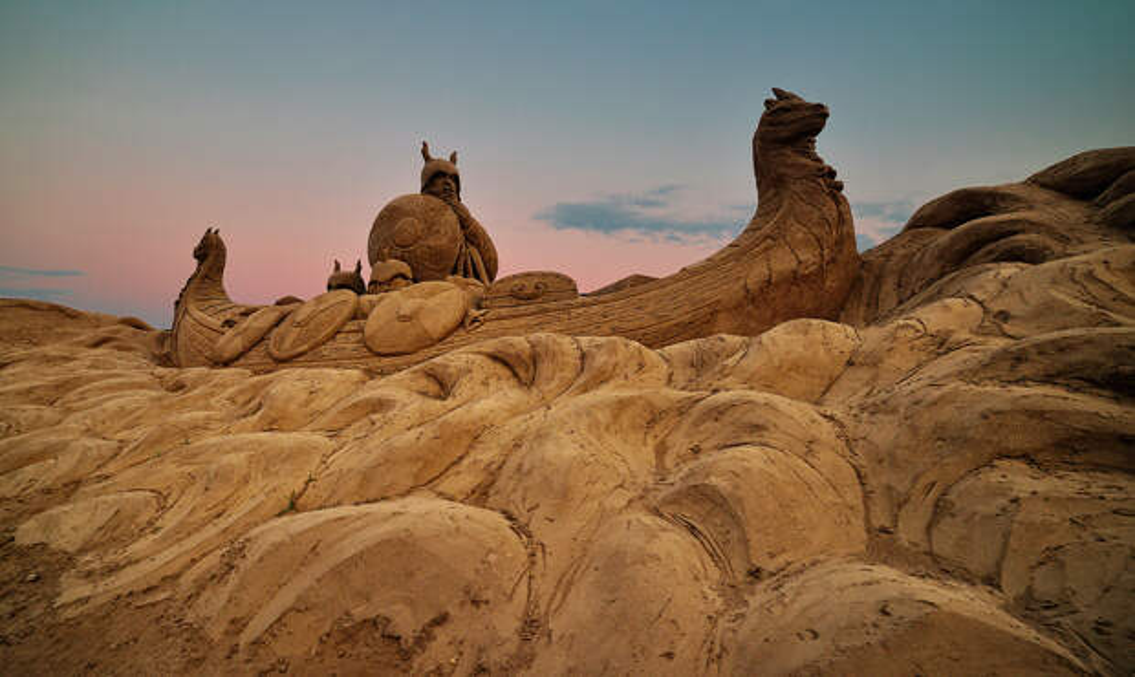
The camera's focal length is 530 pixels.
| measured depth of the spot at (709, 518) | 1.89m |
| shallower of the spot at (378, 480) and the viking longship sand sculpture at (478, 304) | the spot at (378, 480) |
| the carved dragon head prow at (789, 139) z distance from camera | 4.35m |
